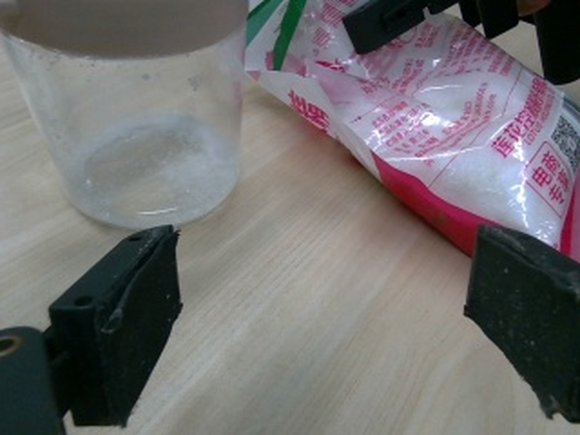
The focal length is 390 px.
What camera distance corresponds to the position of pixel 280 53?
206 mm

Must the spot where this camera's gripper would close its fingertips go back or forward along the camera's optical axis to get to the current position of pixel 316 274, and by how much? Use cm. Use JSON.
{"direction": "forward", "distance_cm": 4.4}

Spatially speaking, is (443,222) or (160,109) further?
(443,222)

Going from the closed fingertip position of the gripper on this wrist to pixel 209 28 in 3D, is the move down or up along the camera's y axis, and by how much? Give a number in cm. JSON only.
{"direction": "up", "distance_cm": 6.0}

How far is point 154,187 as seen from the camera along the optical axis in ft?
0.475

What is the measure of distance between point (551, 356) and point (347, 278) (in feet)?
0.297

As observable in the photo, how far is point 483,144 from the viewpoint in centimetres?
15.5

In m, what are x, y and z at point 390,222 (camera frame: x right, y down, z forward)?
(0.047, 0.002, 0.183)

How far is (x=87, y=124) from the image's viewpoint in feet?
0.406

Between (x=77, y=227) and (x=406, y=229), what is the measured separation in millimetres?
142

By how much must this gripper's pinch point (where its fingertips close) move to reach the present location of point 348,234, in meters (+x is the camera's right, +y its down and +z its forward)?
(0.015, 0.001, 0.061)

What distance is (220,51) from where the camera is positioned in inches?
4.78

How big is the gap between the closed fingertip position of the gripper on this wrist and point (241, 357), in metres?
0.051

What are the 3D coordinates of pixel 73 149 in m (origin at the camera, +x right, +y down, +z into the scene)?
(-0.074, -0.023, 0.133)

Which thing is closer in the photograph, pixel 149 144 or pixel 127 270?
pixel 127 270

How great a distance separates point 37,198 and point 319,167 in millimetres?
129

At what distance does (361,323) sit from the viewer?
5.66 inches

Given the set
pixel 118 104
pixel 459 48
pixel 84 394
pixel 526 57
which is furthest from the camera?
pixel 526 57

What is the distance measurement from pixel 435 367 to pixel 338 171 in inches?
4.11

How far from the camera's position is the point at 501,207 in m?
0.147

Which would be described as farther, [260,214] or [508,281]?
[260,214]

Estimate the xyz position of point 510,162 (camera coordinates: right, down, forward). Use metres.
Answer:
(0.085, -0.021, 0.151)

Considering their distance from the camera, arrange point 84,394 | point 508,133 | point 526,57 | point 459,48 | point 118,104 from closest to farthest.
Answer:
point 84,394, point 118,104, point 508,133, point 459,48, point 526,57

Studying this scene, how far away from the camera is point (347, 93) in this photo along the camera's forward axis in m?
0.176

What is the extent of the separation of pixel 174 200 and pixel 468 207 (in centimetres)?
11.4

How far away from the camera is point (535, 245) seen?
0.080 m

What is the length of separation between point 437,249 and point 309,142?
8.9 cm
